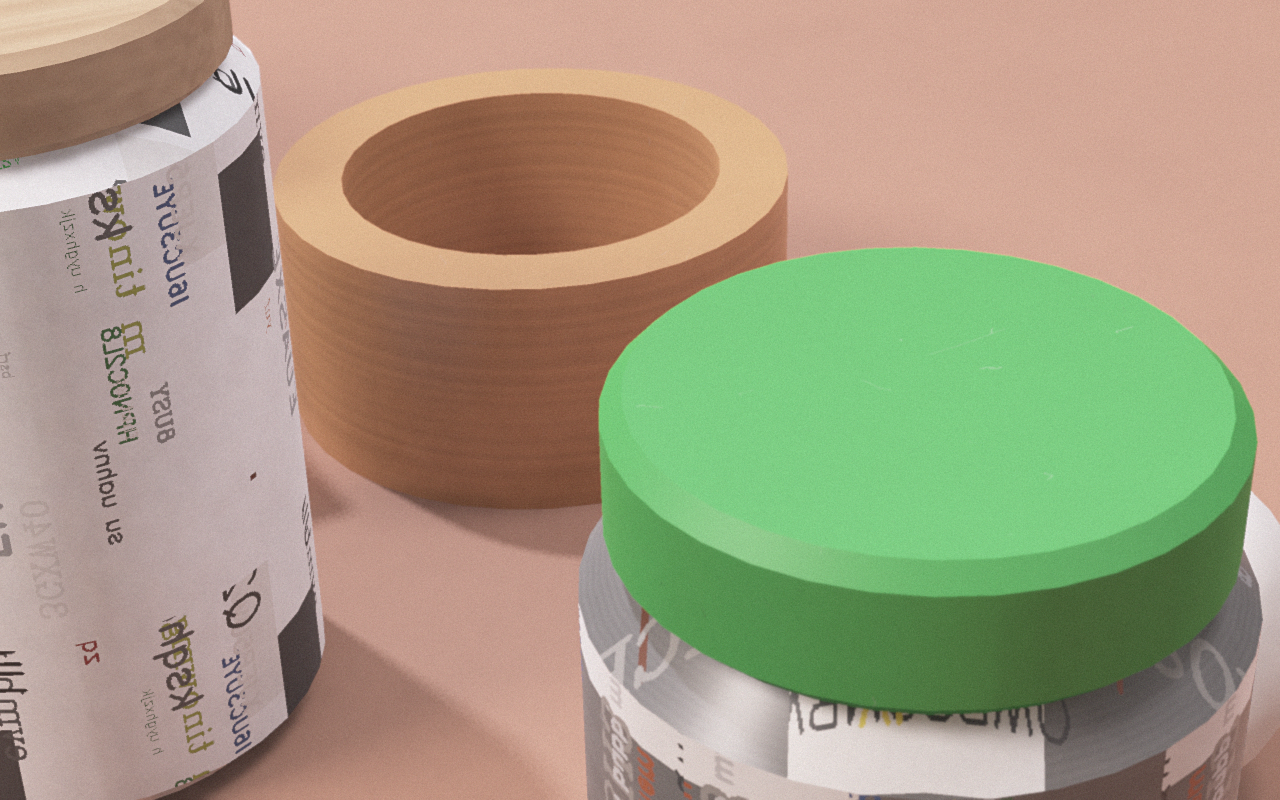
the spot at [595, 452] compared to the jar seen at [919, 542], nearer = jar seen at [919, 542]
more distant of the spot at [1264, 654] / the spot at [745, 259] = spot at [745, 259]
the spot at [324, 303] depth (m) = 0.44
